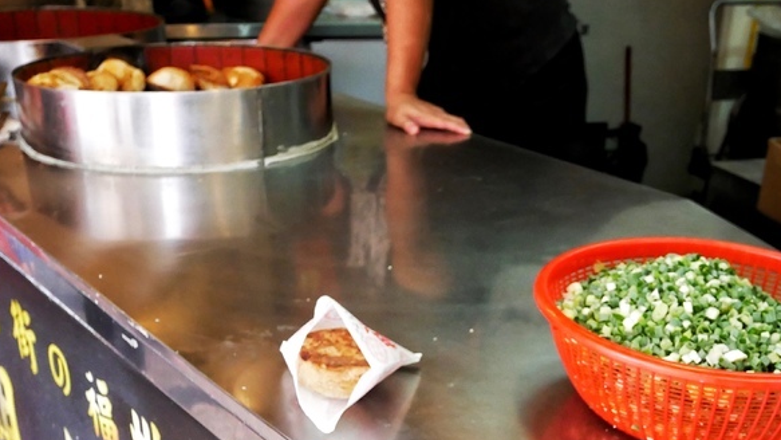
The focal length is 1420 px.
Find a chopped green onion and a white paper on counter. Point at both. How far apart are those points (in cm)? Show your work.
Chopped green onion: at (701, 318), depth ≈ 133.8 cm
White paper on counter: at (369, 346), depth ≈ 142.5 cm
Gap across the image ≈ 32.1 cm
Depth gap = 142.5 - 133.8 = 8.7 cm
Distance = sqrt(gap across the image^2 + depth gap^2) = sqrt(32.1^2 + 8.7^2) = 33.3 cm
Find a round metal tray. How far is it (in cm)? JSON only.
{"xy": [180, 114], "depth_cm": 204.7}
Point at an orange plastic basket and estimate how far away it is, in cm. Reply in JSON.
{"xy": [717, 391], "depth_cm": 125.7}
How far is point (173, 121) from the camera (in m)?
2.053
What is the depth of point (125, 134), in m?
2.070
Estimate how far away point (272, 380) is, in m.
1.491
